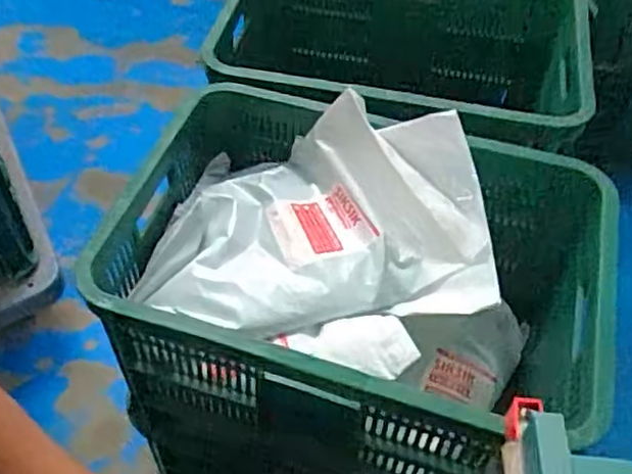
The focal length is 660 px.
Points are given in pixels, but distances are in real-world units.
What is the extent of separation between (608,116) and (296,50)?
684 millimetres

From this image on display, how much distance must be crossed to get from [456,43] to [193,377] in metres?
0.749

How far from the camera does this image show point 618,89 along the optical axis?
1.410 m

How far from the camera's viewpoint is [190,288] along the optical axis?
2.443 feet

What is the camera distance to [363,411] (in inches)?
25.12

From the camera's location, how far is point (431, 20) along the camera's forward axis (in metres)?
1.123

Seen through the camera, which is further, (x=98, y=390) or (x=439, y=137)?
(x=98, y=390)

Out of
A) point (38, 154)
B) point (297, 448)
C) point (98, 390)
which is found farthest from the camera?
point (38, 154)

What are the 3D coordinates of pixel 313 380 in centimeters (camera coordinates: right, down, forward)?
(-0.2, 13.0, 60.3)

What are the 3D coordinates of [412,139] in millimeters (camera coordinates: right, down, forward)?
(113, -113, 780)

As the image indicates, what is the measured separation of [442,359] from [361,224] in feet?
0.689

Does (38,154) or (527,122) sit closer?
(527,122)

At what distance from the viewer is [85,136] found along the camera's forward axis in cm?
162.7

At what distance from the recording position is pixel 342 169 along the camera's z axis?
82.2 centimetres

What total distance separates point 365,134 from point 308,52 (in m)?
0.480

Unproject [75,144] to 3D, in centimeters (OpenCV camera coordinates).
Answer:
(-59.8, -23.0, 162.4)

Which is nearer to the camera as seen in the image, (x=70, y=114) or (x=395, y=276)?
(x=395, y=276)

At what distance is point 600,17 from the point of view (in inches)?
51.05

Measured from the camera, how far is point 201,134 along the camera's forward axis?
0.898 metres

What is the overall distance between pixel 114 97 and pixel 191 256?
1023mm

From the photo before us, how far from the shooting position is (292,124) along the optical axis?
842 mm

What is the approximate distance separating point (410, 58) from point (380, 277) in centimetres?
56.1

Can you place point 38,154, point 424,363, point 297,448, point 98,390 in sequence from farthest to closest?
point 38,154, point 98,390, point 424,363, point 297,448
